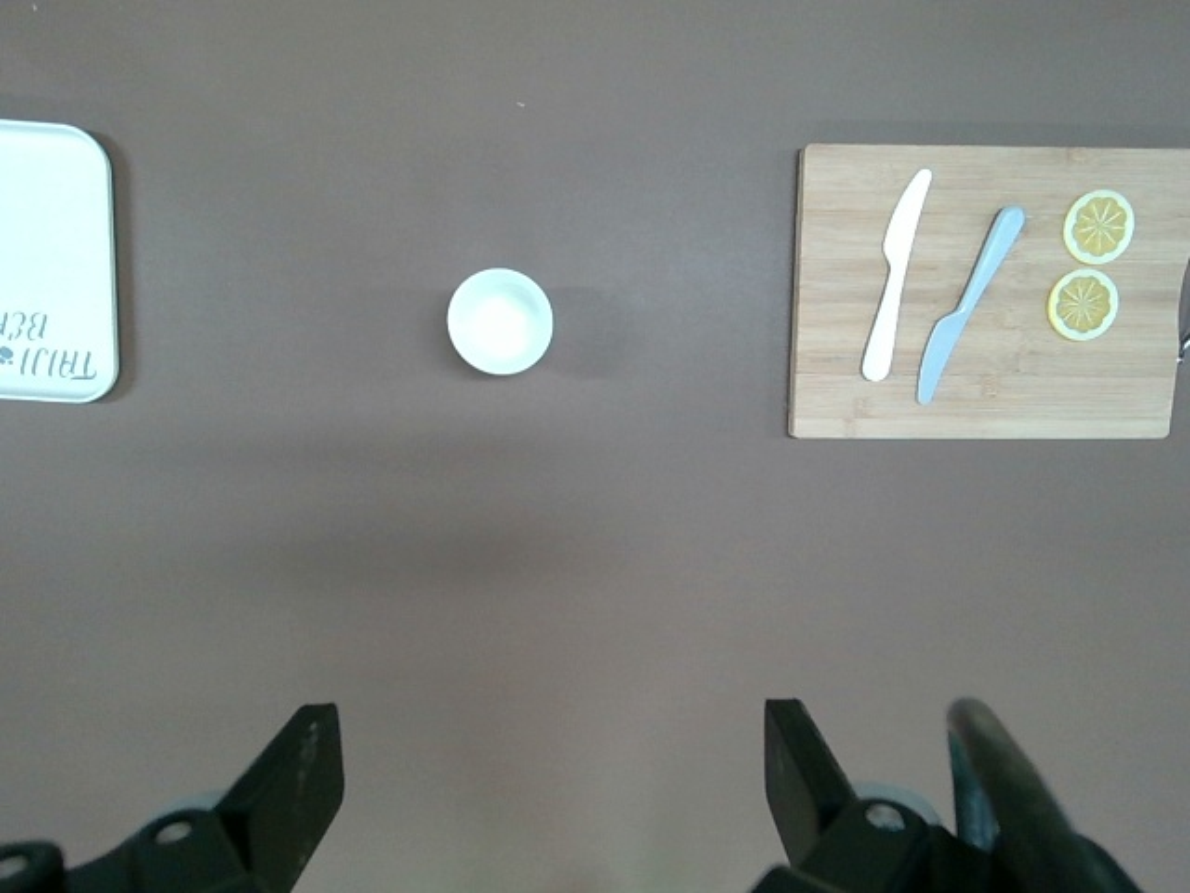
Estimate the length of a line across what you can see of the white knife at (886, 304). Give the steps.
Real size ≈ 16.8 cm
Edges: (870, 380), (915, 175)
Size in the image = √((915 − 870)² + (380 − 175)²) = 210 px
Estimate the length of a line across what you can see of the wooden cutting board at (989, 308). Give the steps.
Real size ≈ 23.6 cm
Edges: (988, 436), (991, 147)
Size in the image = √((991 − 988)² + (436 − 147)²) = 289 px
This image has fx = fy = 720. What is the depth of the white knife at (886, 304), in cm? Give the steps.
Distance from the camera = focal length × real size ÷ size in the image = 720 × 16.8 ÷ 210 = 57.6 cm
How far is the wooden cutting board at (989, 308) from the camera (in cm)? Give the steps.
Distance from the camera = focal length × real size ÷ size in the image = 720 × 23.6 ÷ 289 = 58.8 cm
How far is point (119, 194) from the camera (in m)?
0.58
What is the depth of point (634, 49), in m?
0.57
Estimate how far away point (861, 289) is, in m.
0.59
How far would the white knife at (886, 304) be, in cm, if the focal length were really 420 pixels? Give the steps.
Distance from the camera = focal length × real size ÷ size in the image = 420 × 16.8 ÷ 210 = 33.6 cm
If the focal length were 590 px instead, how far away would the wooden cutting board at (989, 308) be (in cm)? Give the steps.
Distance from the camera = focal length × real size ÷ size in the image = 590 × 23.6 ÷ 289 = 48.2 cm
